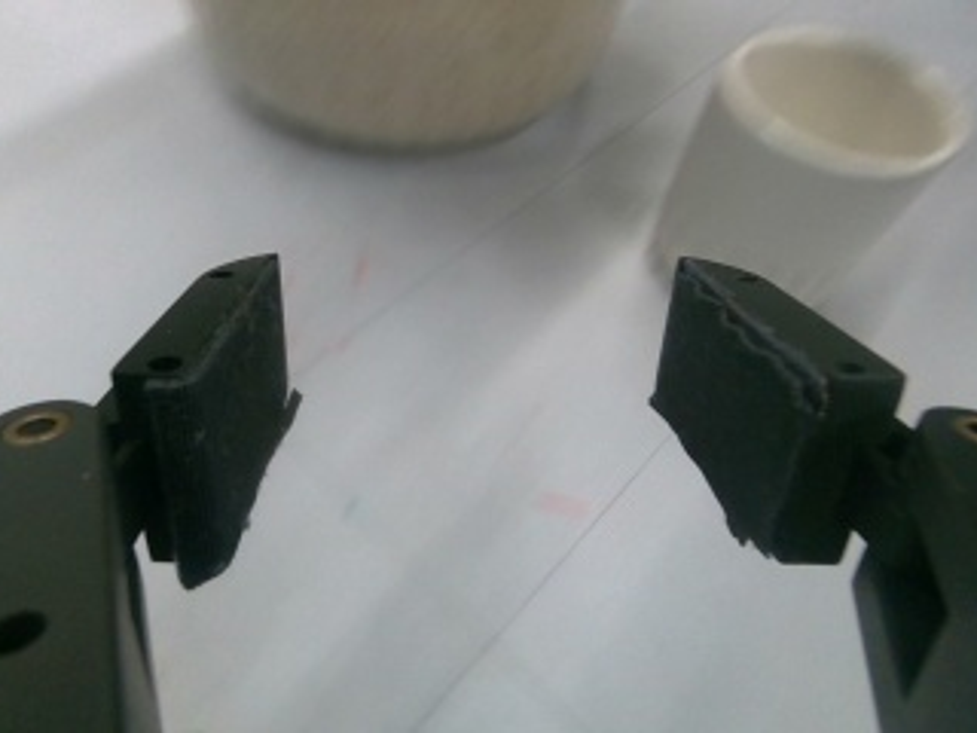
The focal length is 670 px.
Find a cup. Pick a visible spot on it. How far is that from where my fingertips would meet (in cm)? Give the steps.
Where the fingertips would meet: pixel (460, 338), depth ~ 10.8 cm
Cup: pixel (831, 126), depth ~ 20.7 cm
Ahead = object depth - fingertip depth = 20.7 - 10.8 = 9.9 cm
Right of the fingertips ~ 12.2 cm
Down from the fingertips ~ -7.1 cm
Distance = sqrt(ahead**2 + right**2 + down**2) = sqrt(9.9**2 + 12.2**2 + (-7.1)**2) = 17.2 cm
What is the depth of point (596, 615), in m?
0.168
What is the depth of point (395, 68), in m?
0.213
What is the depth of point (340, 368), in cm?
20.4
